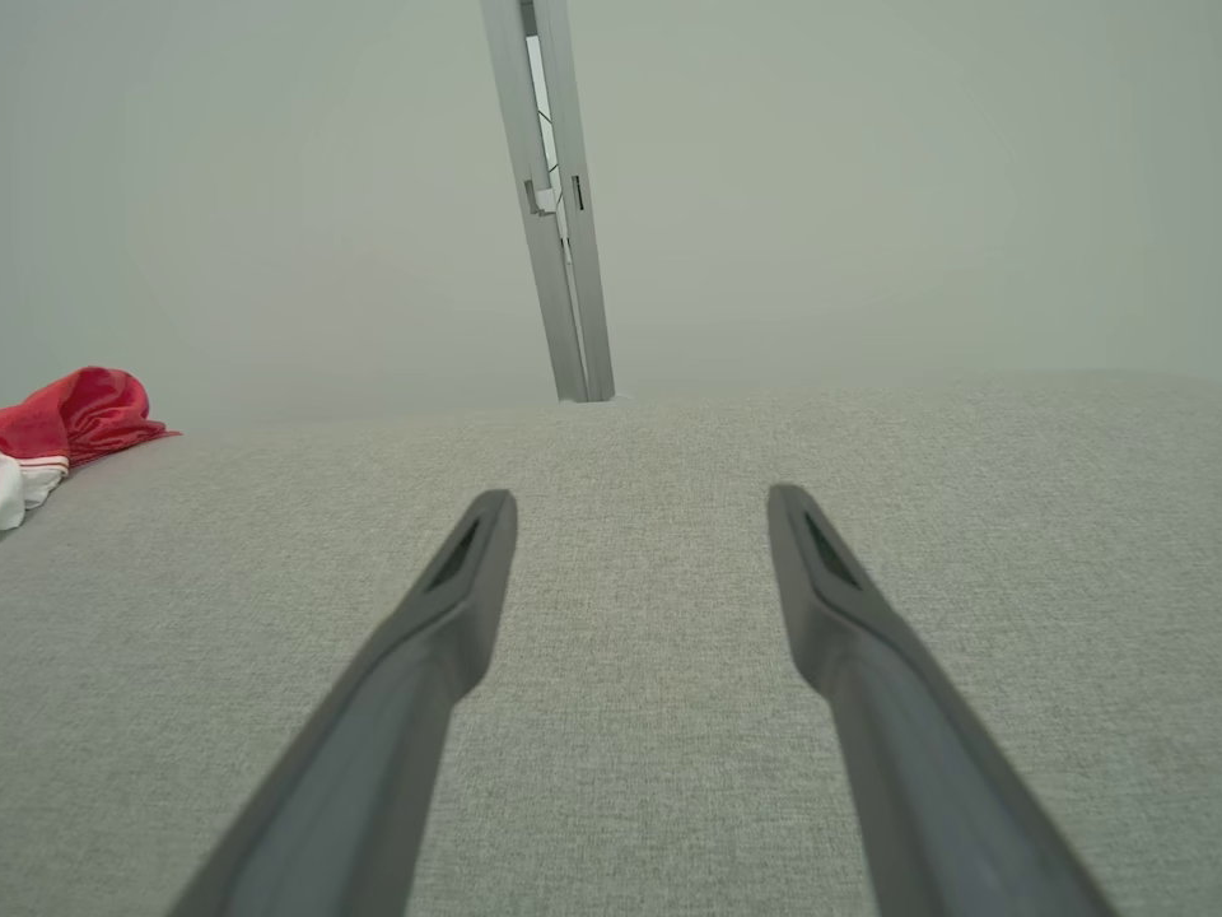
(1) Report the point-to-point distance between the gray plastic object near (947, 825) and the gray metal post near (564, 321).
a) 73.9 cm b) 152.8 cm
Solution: a
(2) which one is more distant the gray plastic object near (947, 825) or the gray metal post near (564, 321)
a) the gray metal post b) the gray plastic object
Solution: a
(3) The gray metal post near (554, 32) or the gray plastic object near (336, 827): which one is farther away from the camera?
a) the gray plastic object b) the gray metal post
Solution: b
